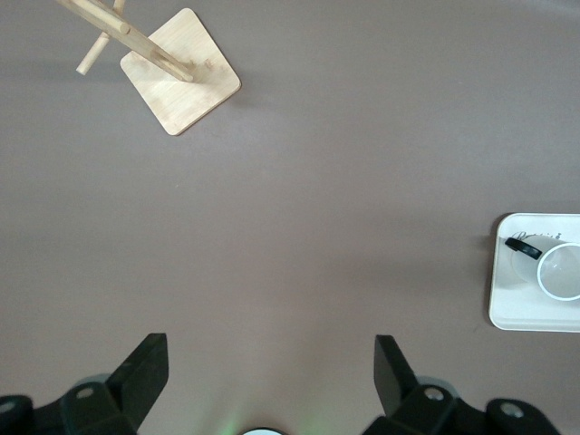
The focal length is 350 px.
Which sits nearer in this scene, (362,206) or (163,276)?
(362,206)

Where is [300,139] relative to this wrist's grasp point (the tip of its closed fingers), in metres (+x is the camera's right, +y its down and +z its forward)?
(0.024, -0.208, 0.459)

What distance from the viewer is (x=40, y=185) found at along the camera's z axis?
0.664 meters

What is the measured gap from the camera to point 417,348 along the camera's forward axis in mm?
666

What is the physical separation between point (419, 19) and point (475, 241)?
0.395 meters

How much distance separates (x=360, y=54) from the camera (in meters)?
0.596

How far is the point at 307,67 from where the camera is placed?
0.605 m

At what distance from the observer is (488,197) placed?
0.618m

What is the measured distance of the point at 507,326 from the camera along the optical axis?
2.108ft

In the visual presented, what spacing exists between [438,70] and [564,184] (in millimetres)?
297

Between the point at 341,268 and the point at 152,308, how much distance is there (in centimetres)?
37.6

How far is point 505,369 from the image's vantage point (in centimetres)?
66.3

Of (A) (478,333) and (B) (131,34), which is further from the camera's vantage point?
(A) (478,333)

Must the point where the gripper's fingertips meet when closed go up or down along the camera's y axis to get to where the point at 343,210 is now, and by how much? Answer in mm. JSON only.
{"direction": "up", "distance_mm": 82}

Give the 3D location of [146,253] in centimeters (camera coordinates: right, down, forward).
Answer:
(-28.1, 6.1, 67.1)

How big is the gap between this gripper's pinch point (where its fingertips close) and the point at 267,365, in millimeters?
571

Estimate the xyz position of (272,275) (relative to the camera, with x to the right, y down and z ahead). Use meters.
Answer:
(-0.039, 0.101, 0.662)

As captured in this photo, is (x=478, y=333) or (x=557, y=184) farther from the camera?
(x=478, y=333)

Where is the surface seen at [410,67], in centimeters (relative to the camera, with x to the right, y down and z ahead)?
(20.1, -26.2, 59.4)

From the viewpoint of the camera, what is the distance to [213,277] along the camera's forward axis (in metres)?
0.670

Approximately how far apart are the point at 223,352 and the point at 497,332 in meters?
0.524

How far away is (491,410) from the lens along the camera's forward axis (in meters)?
0.098

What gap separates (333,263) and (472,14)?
481mm

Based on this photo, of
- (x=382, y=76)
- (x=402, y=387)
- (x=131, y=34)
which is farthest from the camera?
(x=382, y=76)

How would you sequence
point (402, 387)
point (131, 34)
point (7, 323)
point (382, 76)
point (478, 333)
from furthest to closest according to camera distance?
point (7, 323) → point (478, 333) → point (382, 76) → point (131, 34) → point (402, 387)

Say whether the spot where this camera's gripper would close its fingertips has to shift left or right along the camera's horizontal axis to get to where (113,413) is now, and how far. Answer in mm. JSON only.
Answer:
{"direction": "left", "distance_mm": 39}

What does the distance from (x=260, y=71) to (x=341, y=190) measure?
9.94 inches
